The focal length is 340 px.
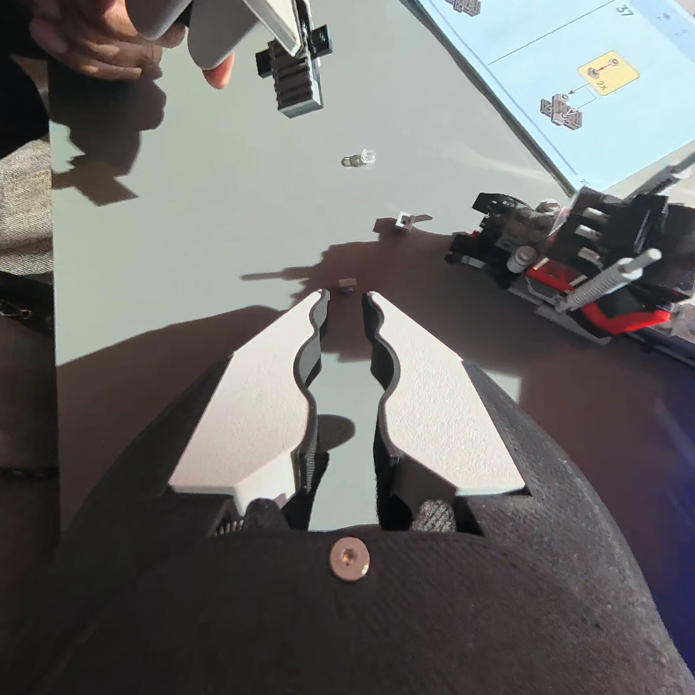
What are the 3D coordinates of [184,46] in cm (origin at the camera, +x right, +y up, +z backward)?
(-10.0, 18.5, -19.6)

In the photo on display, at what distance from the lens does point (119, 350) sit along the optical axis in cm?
16.6

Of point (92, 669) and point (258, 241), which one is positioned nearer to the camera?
point (92, 669)

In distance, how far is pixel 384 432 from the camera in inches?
3.01

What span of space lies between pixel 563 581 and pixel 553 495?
1.5cm

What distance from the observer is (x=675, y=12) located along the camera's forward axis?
0.183 metres

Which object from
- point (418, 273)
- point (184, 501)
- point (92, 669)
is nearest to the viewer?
point (92, 669)

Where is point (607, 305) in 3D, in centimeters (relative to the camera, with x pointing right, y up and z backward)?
(9.5, 1.6, -12.2)

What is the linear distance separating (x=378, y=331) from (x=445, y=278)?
7.5 centimetres

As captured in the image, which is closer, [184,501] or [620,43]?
[184,501]

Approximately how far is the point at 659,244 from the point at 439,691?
136mm

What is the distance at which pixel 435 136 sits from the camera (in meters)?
0.178

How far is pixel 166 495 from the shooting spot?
6.4 centimetres

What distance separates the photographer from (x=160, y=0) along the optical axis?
0.122 m

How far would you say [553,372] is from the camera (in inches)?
6.13

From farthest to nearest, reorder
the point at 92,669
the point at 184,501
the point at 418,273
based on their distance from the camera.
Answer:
the point at 418,273 > the point at 184,501 > the point at 92,669

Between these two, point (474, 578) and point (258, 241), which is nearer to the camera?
point (474, 578)

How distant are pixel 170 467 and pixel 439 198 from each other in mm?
168

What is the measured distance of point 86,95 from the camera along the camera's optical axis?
19.3cm

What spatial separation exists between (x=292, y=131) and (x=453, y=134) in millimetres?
89

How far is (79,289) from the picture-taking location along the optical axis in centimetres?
17.2

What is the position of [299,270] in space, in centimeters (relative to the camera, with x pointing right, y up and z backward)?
(-2.4, 4.0, -16.9)
